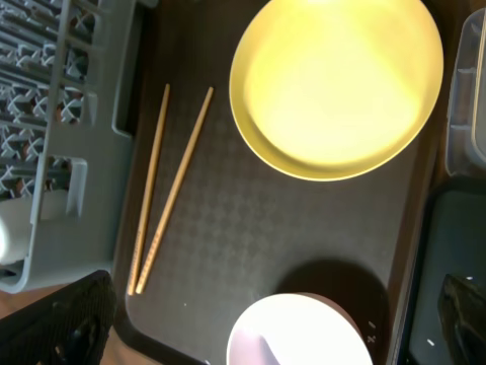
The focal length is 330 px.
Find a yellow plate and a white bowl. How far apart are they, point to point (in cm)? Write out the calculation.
Yellow plate: at (337, 70), depth ≈ 30.0 cm
White bowl: at (294, 330), depth ≈ 29.7 cm
Difference across the image ≈ 23.9 cm
Depth difference = 30.0 - 29.7 = 0.3 cm
Total distance = √(difference across the image² + depth difference²) = √(23.9² + 0.3²) = 23.9 cm
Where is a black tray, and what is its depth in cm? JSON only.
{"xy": [468, 246], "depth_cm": 25.7}
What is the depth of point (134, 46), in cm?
36.6
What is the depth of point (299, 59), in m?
0.314
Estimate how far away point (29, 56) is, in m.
0.441
